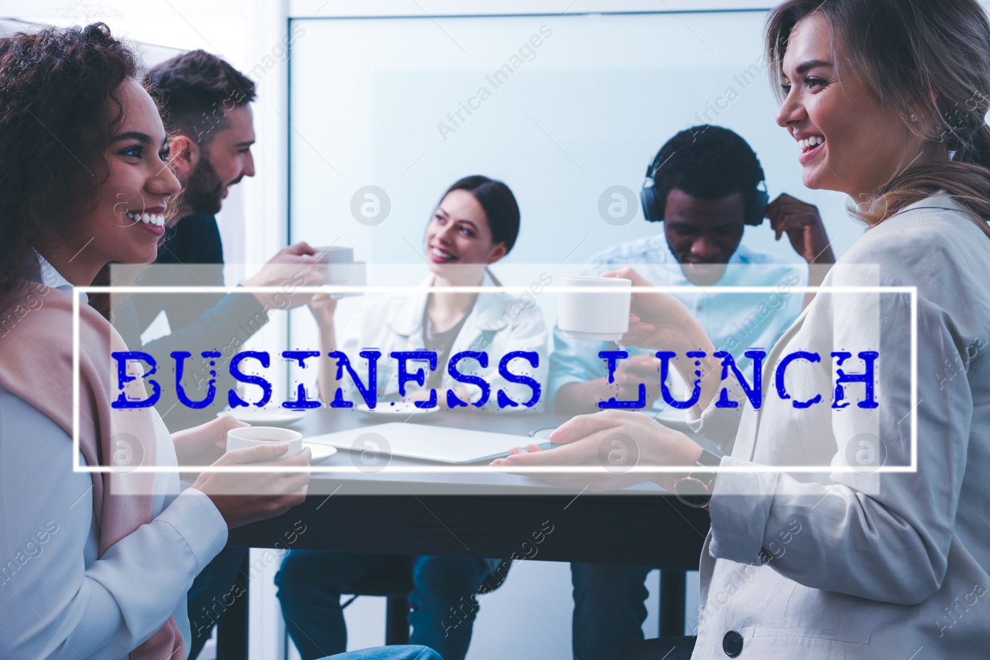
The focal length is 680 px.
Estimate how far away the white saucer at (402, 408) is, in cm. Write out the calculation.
Edges: (355, 409), (439, 407)
Physical size ≈ 19.2 cm
Size in the image = √((439 − 355)² + (409 − 407)²) = 84 px
Depth = focal length × physical size / size in the image = 680 × 19.2 / 84 = 155.4 cm
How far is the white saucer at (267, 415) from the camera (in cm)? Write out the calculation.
Edges: (218, 413), (298, 419)
Physical size ≈ 16.9 cm
Size in the image = √((298 − 218)² + (419 − 413)²) = 80 px
Depth = focal length × physical size / size in the image = 680 × 16.9 / 80 = 143.6 cm
